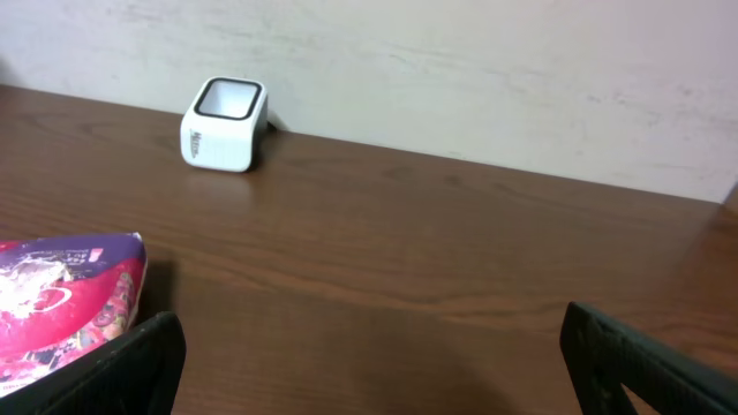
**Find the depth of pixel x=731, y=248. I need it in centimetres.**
Approx. 49.3cm

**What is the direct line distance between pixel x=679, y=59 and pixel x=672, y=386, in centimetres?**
Approx. 63.6cm

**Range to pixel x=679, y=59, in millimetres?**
Approx. 514mm

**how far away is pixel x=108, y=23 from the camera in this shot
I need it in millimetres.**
Approx. 553mm

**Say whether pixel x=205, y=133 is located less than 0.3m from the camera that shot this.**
No

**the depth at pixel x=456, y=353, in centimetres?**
Approx. 29.2cm

